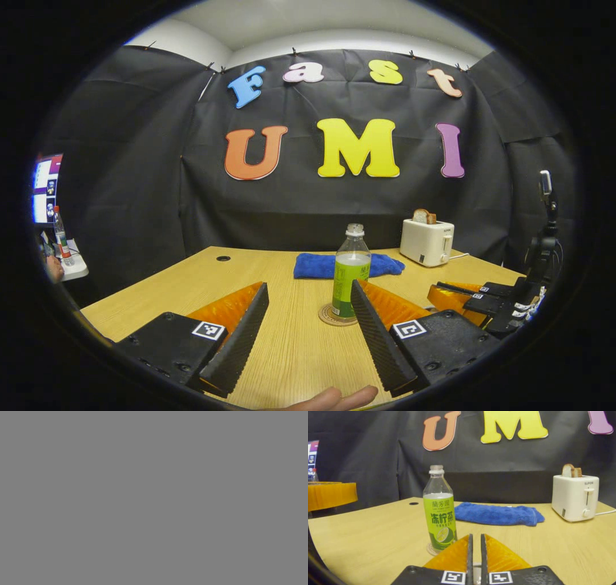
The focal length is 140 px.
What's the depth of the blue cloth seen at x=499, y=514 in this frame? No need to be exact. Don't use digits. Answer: Fifty-two centimetres
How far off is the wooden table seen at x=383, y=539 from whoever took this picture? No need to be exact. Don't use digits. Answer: Thirty-seven centimetres
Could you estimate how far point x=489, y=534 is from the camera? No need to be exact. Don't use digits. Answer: Forty-one centimetres
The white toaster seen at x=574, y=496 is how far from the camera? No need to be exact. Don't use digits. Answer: Thirty-four centimetres
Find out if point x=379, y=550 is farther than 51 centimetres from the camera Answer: No
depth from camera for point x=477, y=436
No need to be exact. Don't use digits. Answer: Seventy centimetres
